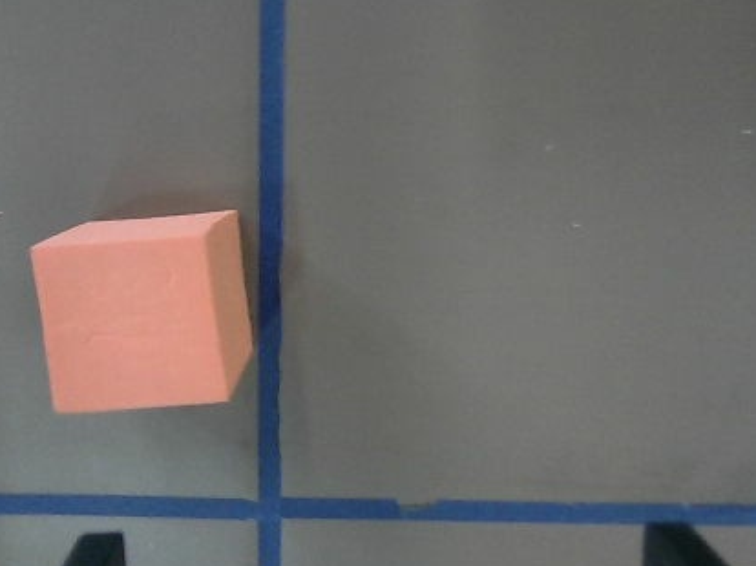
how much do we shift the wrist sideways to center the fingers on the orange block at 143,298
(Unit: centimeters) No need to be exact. 7 centimeters left.
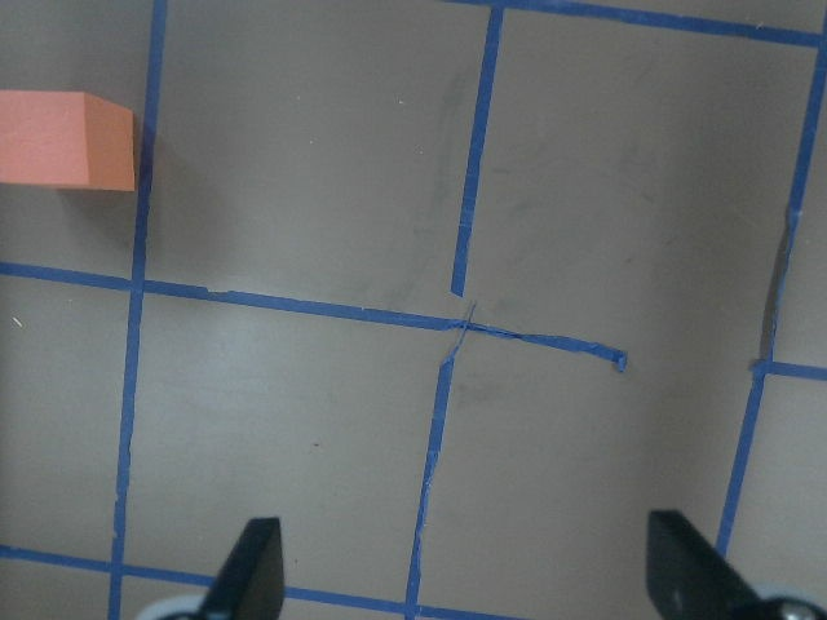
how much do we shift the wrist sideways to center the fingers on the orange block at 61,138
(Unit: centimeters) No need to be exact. 24 centimeters left.
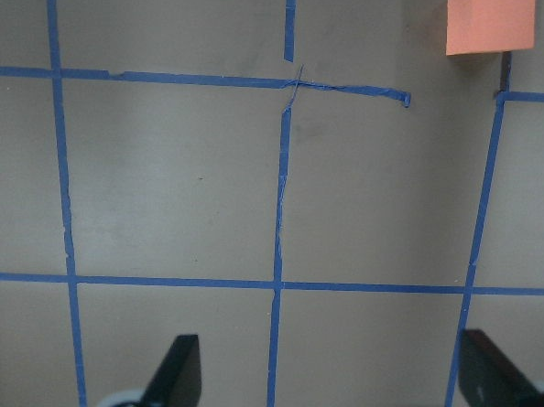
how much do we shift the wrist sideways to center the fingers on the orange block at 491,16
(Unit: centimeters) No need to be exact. 17 centimeters right.
